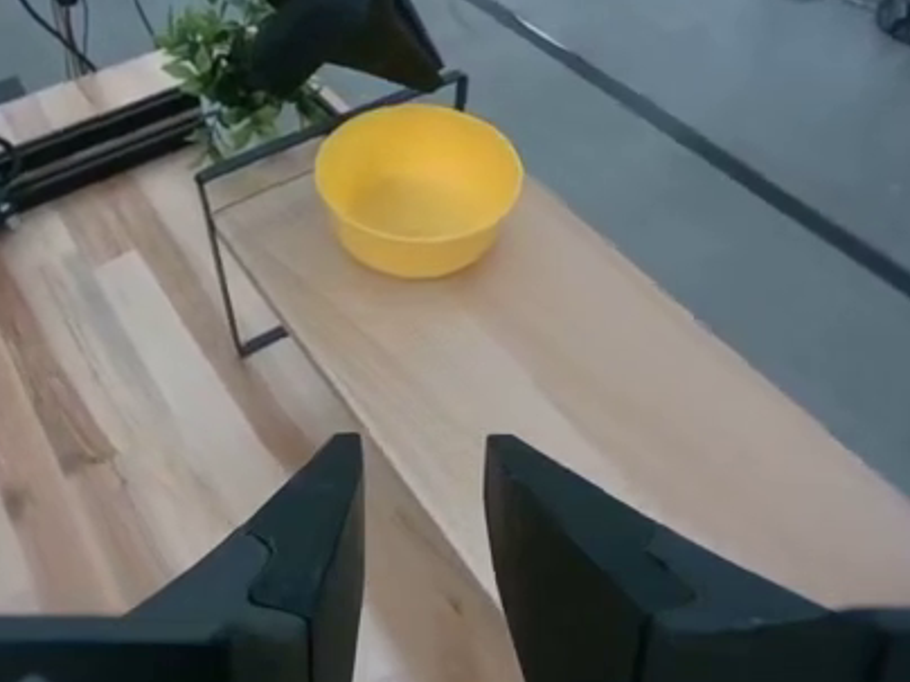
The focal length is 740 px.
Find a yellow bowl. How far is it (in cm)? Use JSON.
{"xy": [420, 163], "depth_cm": 46.7}
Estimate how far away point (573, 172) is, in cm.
195.0
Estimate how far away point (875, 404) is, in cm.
149.4
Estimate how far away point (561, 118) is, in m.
2.093
